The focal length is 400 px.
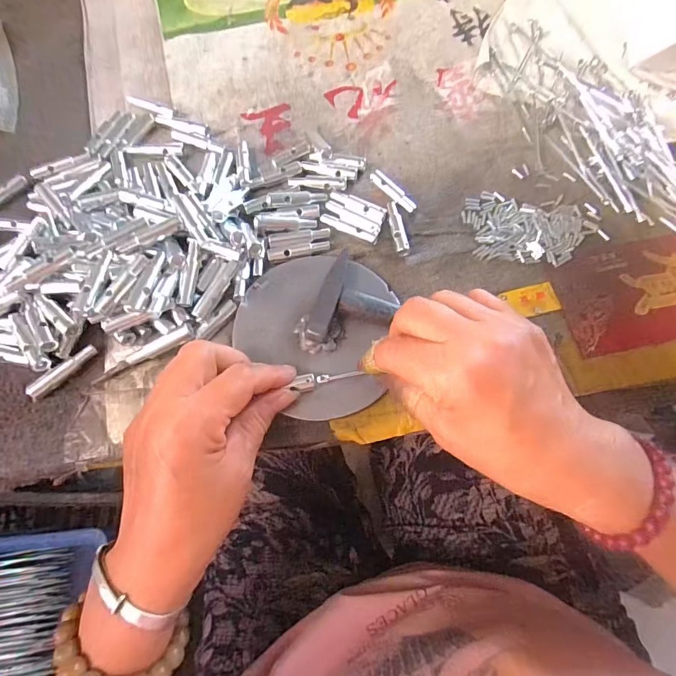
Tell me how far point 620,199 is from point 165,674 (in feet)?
1.55

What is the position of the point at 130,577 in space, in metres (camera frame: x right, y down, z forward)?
(-0.110, 0.127, 0.213)

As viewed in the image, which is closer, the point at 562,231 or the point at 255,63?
the point at 562,231

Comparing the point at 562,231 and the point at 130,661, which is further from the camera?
the point at 562,231

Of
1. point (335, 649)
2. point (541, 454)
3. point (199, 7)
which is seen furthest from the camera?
point (199, 7)

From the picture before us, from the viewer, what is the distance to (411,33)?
0.42 metres

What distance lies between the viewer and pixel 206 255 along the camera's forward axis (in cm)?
32.4

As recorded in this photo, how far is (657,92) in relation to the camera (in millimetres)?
388

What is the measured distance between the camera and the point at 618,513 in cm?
20.1

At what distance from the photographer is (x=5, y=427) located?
286 millimetres

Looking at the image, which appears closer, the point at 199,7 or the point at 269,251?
the point at 269,251

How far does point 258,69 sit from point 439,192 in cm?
23.0

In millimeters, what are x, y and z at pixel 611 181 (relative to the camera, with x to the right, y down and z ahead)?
(240, -137, 353)

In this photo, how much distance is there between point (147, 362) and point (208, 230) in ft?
0.37

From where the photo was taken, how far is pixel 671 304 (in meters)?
0.31

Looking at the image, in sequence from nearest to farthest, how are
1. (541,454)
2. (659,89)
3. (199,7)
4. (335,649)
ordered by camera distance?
(541,454) < (335,649) < (659,89) < (199,7)

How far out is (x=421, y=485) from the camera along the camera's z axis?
1.466 feet

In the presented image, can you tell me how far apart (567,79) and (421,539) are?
48.4 centimetres

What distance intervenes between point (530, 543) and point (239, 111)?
51.3 cm

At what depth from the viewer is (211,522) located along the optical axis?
0.712 feet

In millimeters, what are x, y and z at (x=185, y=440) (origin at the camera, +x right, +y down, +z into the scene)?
(-80, 54, 212)

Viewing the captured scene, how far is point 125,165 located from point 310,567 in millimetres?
419

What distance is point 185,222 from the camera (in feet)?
1.01
